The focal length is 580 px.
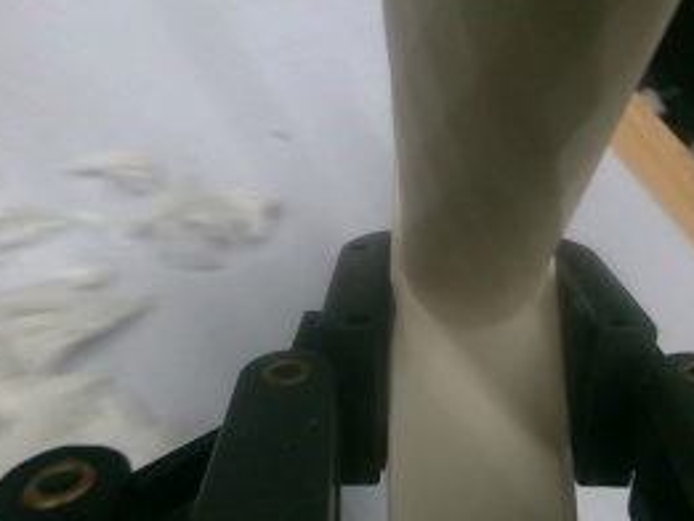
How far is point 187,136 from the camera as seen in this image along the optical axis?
0.23 meters

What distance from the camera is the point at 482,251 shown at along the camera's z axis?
0.08 m

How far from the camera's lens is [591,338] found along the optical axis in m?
0.08

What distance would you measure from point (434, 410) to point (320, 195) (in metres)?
0.16

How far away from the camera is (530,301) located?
3.58 inches

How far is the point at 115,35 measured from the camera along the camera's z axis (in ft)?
0.80

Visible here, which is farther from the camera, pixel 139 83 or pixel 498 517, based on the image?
pixel 139 83

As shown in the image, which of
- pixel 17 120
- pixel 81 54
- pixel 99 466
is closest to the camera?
pixel 99 466

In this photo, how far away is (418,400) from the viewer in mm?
84

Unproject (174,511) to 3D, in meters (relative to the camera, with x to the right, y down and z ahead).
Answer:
(-0.019, 0.028, 0.068)

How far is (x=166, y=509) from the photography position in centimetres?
6.8

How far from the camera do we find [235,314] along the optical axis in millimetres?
203

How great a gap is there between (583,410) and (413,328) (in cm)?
2.8

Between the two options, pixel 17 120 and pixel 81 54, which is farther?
pixel 81 54

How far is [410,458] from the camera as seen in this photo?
7.9 centimetres

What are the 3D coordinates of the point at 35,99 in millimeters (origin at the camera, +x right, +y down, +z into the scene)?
(-110, -57, 221)

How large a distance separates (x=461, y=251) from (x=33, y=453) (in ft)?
0.47

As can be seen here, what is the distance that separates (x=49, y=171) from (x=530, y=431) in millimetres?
189

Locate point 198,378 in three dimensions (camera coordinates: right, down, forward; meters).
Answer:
(-0.046, 0.038, 0.189)

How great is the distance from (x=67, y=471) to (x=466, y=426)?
0.159ft

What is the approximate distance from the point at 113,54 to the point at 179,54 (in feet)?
0.08

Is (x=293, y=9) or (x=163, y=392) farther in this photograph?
(x=293, y=9)

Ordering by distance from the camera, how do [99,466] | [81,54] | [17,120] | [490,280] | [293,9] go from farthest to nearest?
1. [293,9]
2. [81,54]
3. [17,120]
4. [490,280]
5. [99,466]
